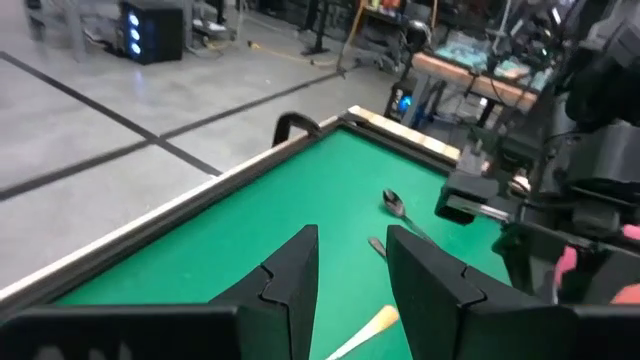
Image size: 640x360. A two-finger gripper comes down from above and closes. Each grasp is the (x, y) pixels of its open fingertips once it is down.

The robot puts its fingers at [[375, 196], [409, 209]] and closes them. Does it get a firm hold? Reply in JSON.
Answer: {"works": true}

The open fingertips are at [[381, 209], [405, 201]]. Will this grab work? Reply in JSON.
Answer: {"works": true}

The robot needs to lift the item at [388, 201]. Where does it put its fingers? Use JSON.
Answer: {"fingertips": [[375, 199], [409, 209]]}

